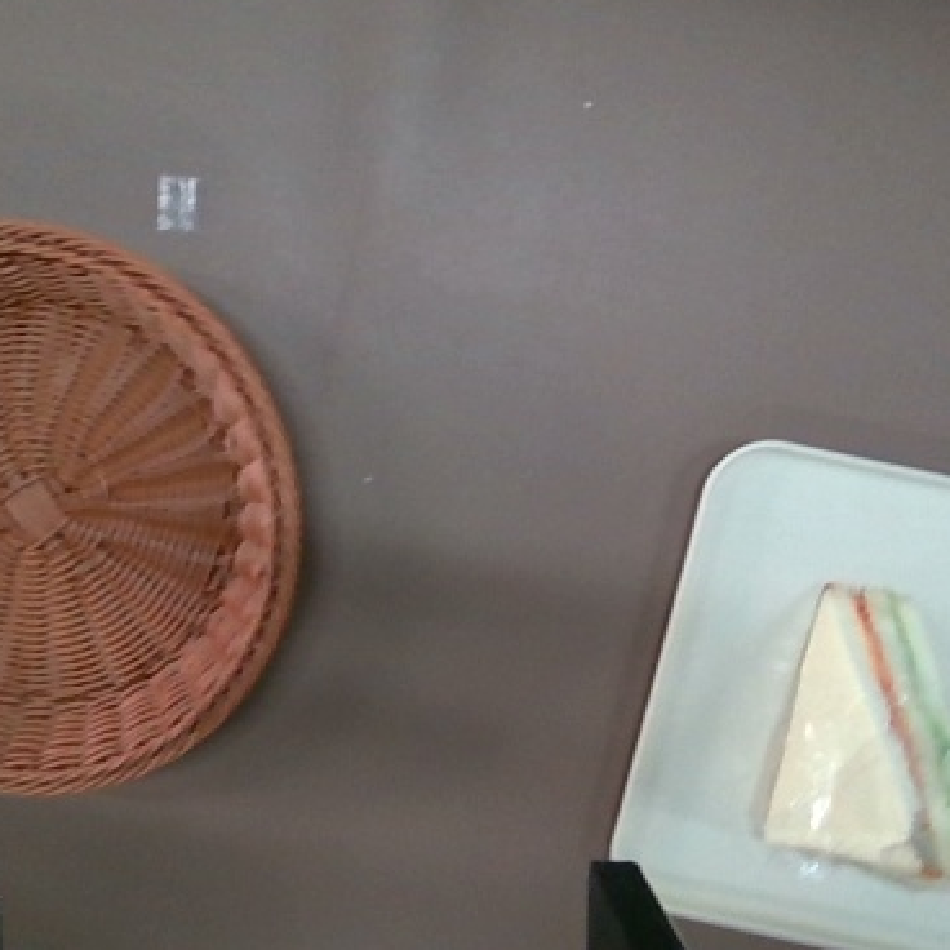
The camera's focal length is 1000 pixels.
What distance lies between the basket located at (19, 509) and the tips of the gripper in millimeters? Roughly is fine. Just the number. 427
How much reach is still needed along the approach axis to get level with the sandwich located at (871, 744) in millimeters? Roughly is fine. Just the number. 305
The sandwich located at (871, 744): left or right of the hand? right
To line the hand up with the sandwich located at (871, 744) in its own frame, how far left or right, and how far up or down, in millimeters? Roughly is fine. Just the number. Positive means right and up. (262, -112)
